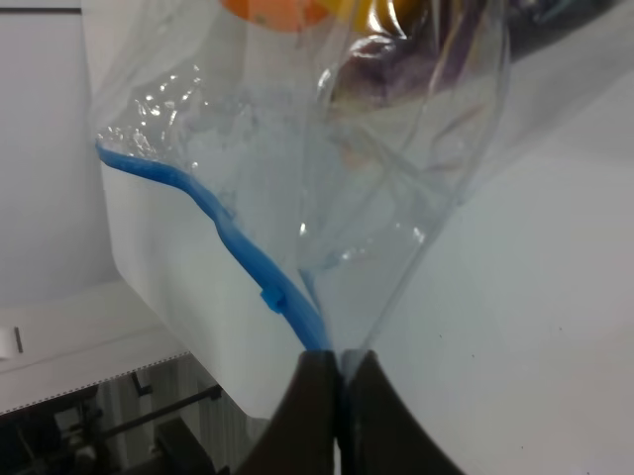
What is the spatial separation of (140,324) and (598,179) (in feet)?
4.345

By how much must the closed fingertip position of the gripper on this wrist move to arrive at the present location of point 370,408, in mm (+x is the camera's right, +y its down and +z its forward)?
(4, -5, -27)

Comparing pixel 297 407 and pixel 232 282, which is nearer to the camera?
pixel 297 407

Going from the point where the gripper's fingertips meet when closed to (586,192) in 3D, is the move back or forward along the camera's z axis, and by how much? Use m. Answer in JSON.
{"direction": "forward", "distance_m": 0.109}

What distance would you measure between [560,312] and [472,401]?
76 millimetres

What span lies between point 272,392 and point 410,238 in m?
0.233

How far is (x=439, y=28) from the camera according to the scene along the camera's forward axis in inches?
10.60

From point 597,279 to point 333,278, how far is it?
0.153 m

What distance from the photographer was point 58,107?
74.1 cm

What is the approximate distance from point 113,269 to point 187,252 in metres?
0.365

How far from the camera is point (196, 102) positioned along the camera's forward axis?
0.492m

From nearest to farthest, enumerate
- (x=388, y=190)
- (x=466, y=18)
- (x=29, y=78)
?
1. (x=466, y=18)
2. (x=388, y=190)
3. (x=29, y=78)

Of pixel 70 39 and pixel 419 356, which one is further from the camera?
pixel 70 39

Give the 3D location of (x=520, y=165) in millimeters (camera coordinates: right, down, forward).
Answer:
(86, -32, 251)

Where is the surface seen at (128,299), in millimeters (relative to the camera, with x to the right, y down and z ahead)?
(-427, 133, 1374)

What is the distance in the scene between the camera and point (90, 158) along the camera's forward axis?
0.793 m

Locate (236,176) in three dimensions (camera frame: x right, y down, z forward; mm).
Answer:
(-58, -48, 442)

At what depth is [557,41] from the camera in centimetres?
22.7

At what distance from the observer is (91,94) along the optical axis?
74.3cm

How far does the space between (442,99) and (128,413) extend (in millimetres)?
3658

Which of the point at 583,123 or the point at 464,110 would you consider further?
the point at 464,110

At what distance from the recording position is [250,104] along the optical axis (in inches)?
16.51

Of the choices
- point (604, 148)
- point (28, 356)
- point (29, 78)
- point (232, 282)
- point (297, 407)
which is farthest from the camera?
point (28, 356)

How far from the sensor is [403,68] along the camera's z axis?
29.1 centimetres

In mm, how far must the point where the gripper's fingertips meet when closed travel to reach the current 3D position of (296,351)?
327

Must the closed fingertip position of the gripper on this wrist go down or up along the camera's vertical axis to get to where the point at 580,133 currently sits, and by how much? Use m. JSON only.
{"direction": "up", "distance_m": 0.071}

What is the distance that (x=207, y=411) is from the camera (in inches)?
99.76
